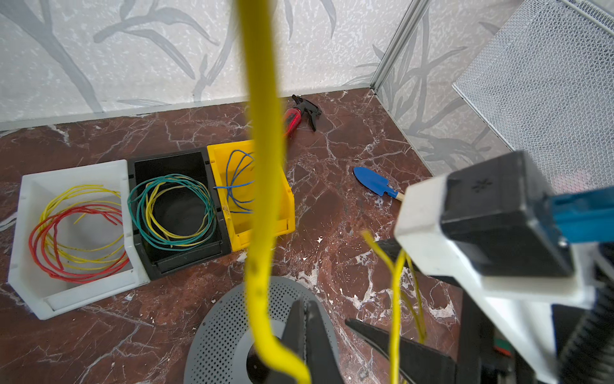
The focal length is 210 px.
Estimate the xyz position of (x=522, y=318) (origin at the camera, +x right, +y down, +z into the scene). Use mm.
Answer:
(92, 51, 91)

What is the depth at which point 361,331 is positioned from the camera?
154 mm

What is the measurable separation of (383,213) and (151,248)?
46.8 cm

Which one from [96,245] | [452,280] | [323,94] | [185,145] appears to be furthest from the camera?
[323,94]

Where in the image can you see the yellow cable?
(264, 166)

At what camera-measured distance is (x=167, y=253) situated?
33.9 cm

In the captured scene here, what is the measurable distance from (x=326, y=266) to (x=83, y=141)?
0.535 m

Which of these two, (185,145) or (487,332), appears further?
(185,145)

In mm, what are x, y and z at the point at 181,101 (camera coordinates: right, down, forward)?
(-317, -212, 547)

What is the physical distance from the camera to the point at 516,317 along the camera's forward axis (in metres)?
0.090

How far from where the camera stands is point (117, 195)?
0.357 meters

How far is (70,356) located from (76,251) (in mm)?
135

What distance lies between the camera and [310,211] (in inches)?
18.81

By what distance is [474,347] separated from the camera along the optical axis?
107 mm

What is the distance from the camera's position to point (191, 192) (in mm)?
427

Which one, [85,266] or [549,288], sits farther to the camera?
[85,266]

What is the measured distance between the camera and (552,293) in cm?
7.0

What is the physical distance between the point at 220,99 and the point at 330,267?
1.613ft
